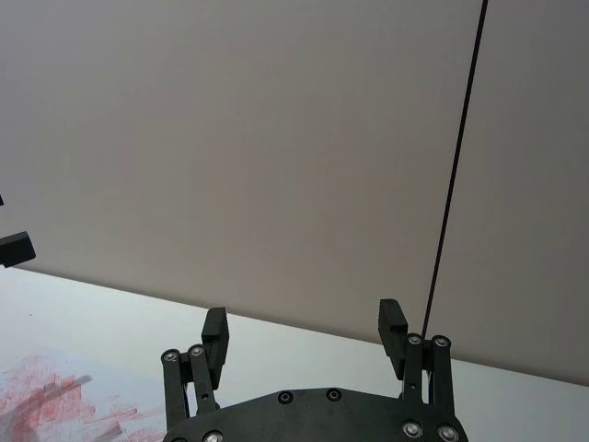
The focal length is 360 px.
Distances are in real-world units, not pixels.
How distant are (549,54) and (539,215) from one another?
140 mm

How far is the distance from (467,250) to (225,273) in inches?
11.70

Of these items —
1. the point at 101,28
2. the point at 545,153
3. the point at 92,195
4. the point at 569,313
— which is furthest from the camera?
the point at 92,195

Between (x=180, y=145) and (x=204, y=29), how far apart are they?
0.427ft

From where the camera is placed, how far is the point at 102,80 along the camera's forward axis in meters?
0.42

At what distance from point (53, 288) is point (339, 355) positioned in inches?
17.16

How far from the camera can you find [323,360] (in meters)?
0.42

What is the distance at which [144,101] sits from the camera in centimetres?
42.0

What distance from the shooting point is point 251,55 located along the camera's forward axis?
36.2cm

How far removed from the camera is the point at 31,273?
57.6 centimetres

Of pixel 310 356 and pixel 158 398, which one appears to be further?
pixel 310 356

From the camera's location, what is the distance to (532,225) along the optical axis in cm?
34.5

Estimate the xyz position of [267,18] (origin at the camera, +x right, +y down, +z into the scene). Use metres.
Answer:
(-0.025, -0.193, 0.344)

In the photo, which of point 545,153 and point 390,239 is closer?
point 545,153

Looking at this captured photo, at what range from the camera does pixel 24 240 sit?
31.1 cm

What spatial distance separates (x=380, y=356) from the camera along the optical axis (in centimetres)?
42.9

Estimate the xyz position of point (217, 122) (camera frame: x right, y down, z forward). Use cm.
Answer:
(-8.4, -10.9, 40.2)

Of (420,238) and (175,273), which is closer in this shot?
(420,238)

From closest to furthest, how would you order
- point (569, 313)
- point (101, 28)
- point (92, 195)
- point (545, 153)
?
1. point (545, 153)
2. point (569, 313)
3. point (101, 28)
4. point (92, 195)

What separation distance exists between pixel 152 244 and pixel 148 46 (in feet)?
0.83

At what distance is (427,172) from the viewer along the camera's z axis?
1.167ft

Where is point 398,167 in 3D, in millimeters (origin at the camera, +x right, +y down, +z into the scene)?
(105, -54, 362)

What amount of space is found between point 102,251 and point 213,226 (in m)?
0.20
